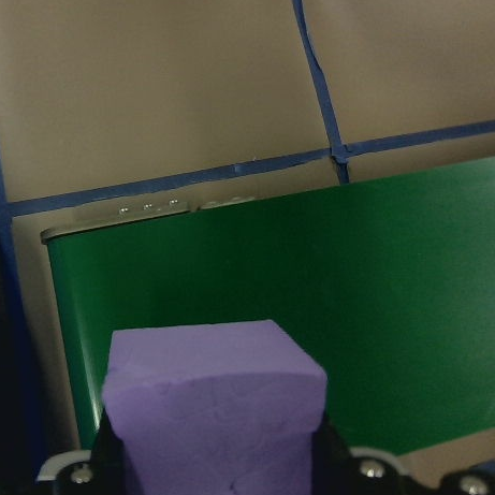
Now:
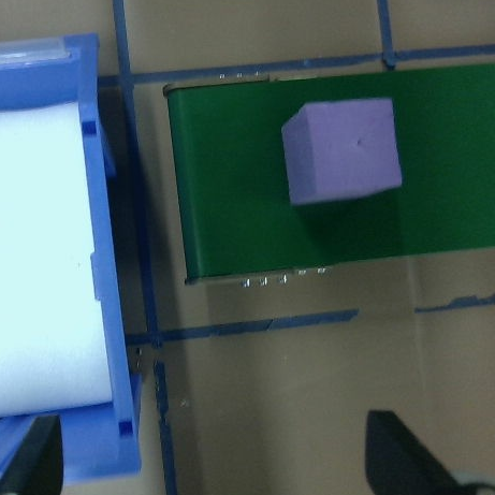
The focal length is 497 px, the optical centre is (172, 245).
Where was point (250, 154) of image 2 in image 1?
[172, 319]
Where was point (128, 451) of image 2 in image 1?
out of view
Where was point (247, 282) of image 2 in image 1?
hidden
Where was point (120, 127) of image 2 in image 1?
out of view
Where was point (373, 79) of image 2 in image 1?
[328, 198]
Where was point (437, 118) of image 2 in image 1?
[420, 241]
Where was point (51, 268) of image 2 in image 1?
out of view
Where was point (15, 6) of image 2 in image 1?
out of view
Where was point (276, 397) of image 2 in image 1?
out of view
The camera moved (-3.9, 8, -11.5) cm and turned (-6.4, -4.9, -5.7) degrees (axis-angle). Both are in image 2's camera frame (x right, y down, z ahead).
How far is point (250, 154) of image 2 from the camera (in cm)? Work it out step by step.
Same point in image 1: (172, 319)
Lens distortion: small
With the camera's turn undone = (172, 319) rotated by (6.4, 4.9, 5.7) degrees = (210, 265)
Parallax in y = 265 - 154 = 111 px
Pixels from centre = 265 - 245 = 20 px
Depth = (focal length · move down - pixels from centre · move ahead) / parallax = (497 · 8 - 20 · (-11.5)) / 111 = (3976 - (-230)) / 111 = 4206 / 111 = 37.9 cm
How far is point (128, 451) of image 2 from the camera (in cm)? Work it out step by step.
Same point in image 1: out of view, so can't triangulate
Depth ≈ 29.9 cm
